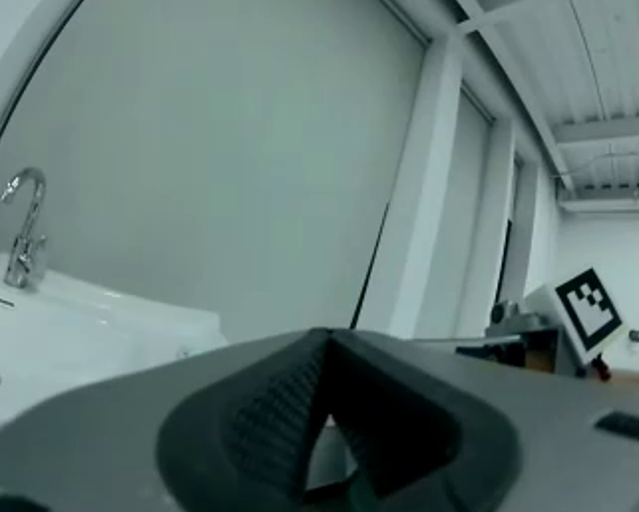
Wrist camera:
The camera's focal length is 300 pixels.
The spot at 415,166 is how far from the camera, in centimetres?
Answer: 142.5 centimetres.
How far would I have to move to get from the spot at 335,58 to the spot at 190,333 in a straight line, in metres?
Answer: 1.212 metres.
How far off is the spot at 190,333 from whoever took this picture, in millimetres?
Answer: 740 millimetres.
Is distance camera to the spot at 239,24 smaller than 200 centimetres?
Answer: Yep.
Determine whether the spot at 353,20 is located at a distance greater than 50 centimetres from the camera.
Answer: Yep.
